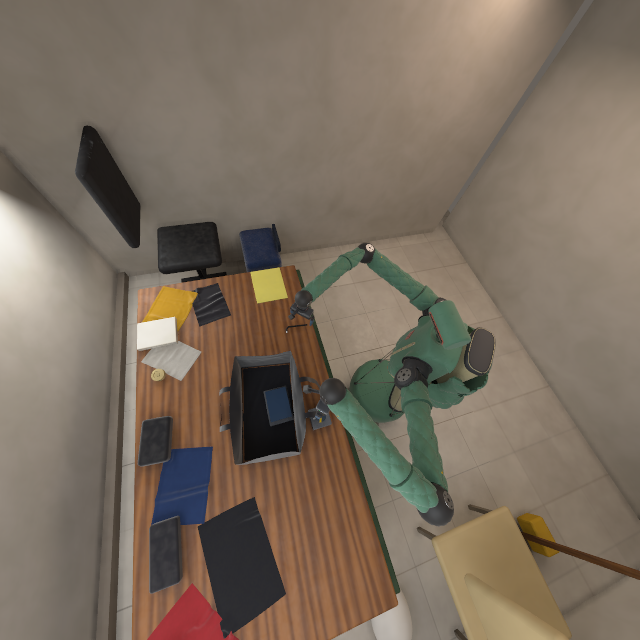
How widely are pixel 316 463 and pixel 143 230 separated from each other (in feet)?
7.597

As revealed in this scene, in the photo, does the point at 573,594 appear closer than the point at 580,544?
Yes

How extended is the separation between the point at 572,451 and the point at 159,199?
413.0 centimetres

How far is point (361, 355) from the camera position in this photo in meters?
2.505

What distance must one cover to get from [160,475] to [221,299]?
3.431ft

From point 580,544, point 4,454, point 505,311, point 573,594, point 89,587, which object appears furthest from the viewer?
point 505,311

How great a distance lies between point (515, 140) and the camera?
2.417 metres

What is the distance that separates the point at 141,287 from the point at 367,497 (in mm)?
2699

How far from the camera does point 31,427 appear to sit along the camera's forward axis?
1.347 m

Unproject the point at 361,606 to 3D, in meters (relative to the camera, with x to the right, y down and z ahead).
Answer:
(0.186, 1.283, 1.151)

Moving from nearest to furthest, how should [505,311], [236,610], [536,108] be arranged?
[236,610]
[536,108]
[505,311]

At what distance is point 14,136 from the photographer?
1.478 meters

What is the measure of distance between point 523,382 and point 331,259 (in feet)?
7.750

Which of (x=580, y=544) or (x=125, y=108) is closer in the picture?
(x=125, y=108)

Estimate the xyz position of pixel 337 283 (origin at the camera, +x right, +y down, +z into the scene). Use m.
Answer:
(0.196, -0.408, 2.872)

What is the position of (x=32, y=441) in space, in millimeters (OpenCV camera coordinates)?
(-1495, 632, 1336)

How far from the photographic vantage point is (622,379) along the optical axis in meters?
2.028

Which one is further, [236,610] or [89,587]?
[89,587]

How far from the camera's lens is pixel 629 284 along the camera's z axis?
188.2cm

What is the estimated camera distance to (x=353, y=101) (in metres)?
1.812

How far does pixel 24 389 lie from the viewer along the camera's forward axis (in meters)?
1.352

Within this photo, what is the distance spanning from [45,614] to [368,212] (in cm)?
352.1

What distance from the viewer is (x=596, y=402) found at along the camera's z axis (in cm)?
222.4
